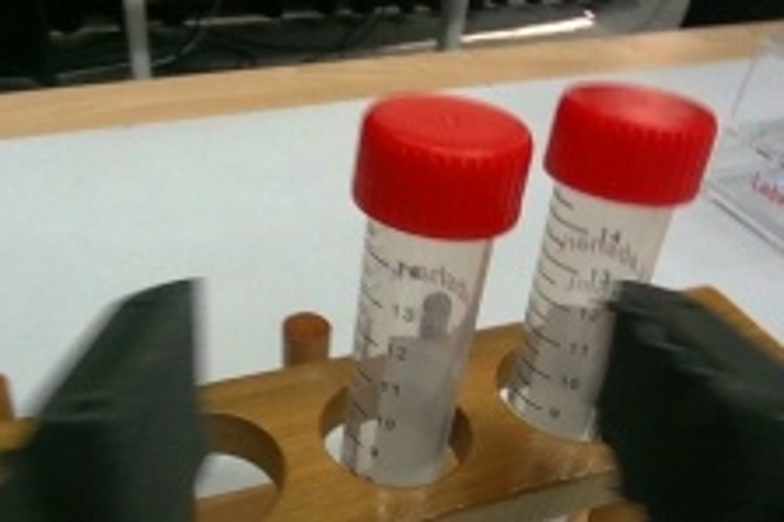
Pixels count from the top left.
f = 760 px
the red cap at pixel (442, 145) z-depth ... 0.086 m.
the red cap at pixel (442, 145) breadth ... 0.020 m.
